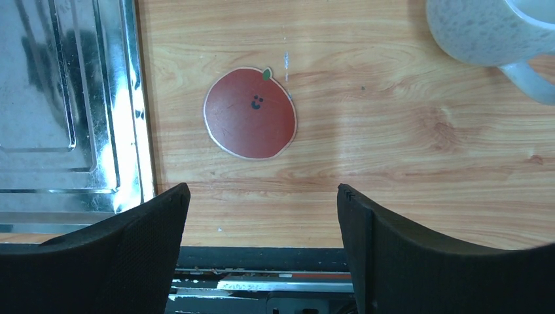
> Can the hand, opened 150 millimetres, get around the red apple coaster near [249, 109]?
Yes.
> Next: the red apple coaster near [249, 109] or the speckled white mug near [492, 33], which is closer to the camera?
speckled white mug
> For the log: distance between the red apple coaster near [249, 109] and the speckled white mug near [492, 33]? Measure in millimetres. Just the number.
181
